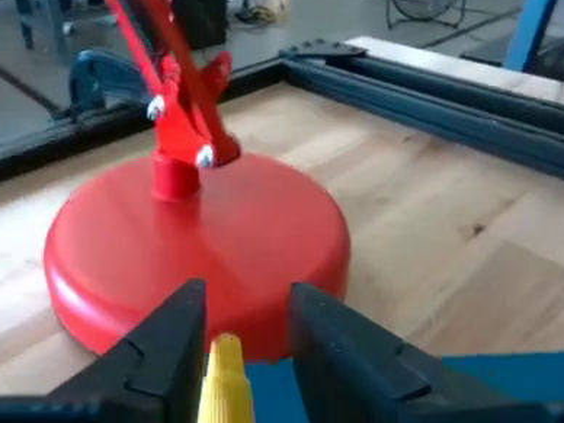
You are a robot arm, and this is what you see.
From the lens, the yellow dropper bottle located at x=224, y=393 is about 95 millimetres away.
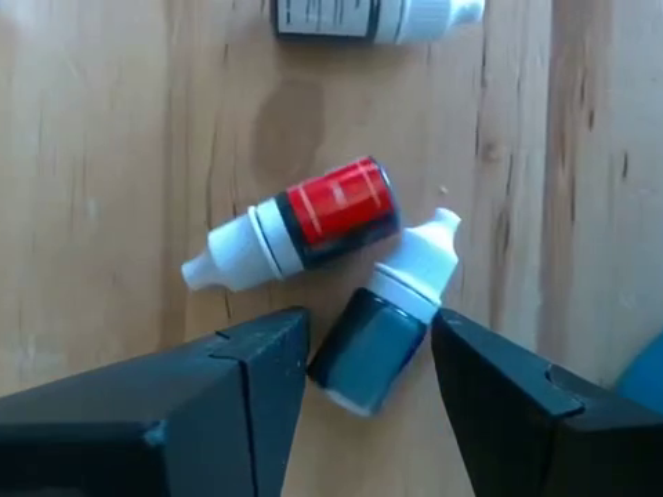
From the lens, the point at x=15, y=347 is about 103 millimetres away.
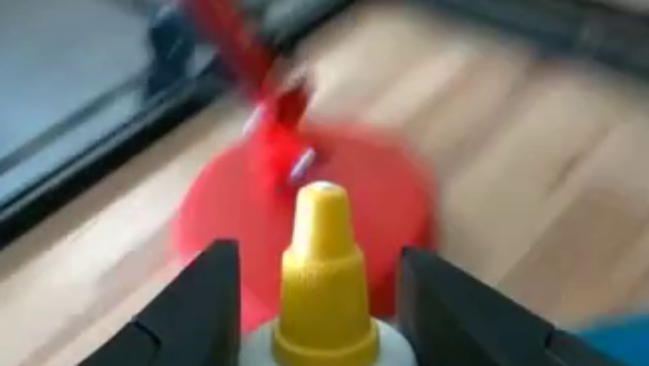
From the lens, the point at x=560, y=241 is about 356 millimetres away.
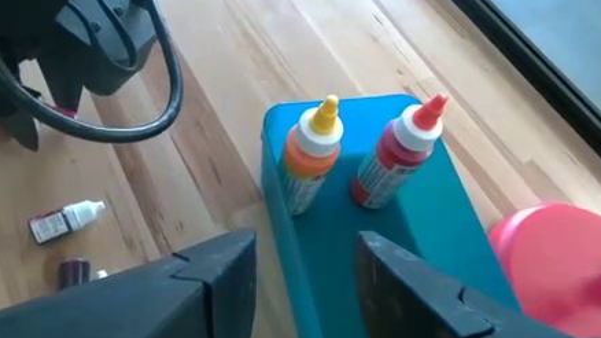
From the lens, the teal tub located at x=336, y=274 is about 334 millimetres away.
